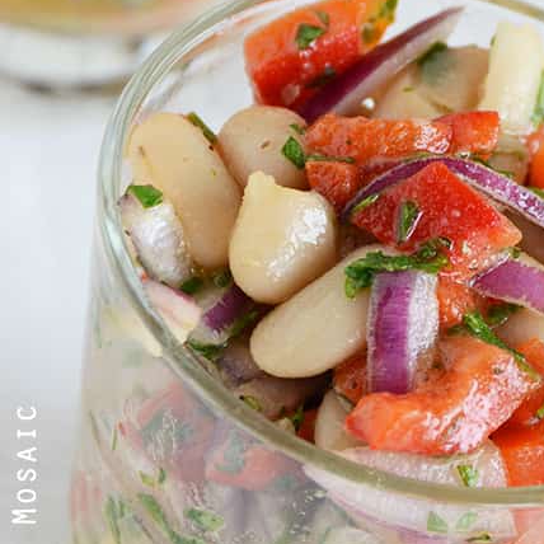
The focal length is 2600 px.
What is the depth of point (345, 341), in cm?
28.6
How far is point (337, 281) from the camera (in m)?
0.290
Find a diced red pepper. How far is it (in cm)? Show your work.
Location: (446, 402)
Edges: (359, 437), (528, 367)
Size in pixels = sqrt((528 - 359)^2 + (437 - 367)^2) = 183 px
Actual size ≈ 2.0 cm
Distance = focal length * actual size / size in pixels = 2600 * 2.0 / 183 = 28.4 cm
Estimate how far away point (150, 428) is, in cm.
28.9
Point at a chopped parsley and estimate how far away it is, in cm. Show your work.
Location: (394, 265)
Edges: (345, 278), (446, 251)
Size in pixels = sqrt((446 - 345)^2 + (278 - 251)^2) = 105 px
Actual size ≈ 1.2 cm
Distance = focal length * actual size / size in pixels = 2600 * 1.2 / 105 = 29.7 cm
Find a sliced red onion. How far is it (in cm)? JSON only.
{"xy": [517, 204], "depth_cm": 29.9}
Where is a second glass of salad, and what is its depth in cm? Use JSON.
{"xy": [383, 387], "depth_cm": 28.4}
